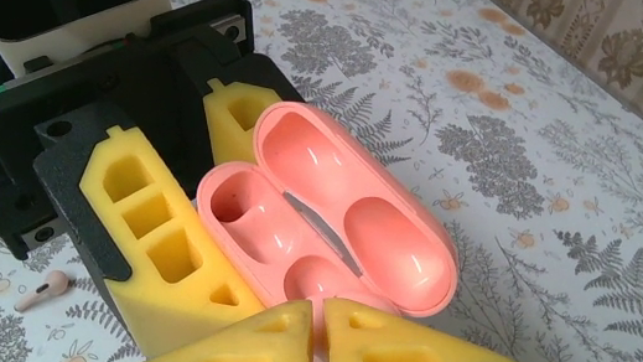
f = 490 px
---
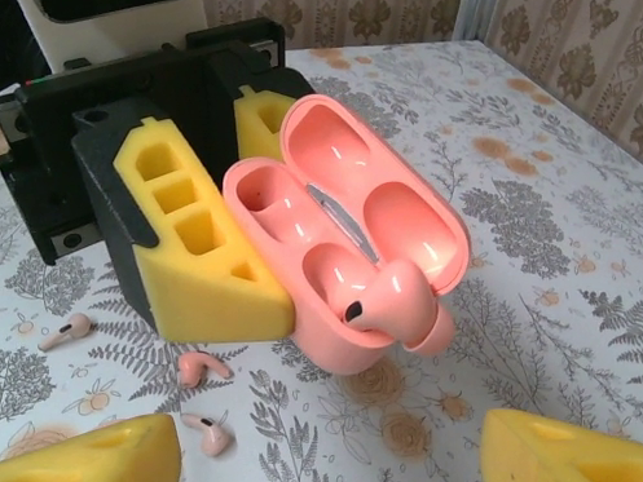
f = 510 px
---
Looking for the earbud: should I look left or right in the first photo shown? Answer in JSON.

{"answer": "left"}

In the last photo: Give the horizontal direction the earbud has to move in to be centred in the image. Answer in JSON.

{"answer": "right"}

